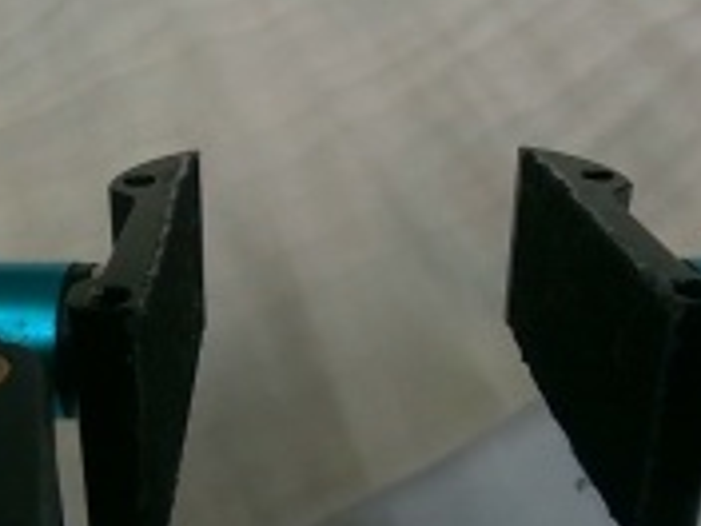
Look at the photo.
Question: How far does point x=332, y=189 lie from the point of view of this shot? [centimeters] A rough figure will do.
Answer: 13

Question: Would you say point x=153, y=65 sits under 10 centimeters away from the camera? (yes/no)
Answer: No

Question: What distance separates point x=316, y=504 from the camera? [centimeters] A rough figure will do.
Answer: 12

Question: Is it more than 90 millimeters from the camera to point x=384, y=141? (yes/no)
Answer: Yes

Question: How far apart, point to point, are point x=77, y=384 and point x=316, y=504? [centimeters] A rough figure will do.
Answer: 5

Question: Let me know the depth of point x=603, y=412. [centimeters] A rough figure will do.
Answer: 8

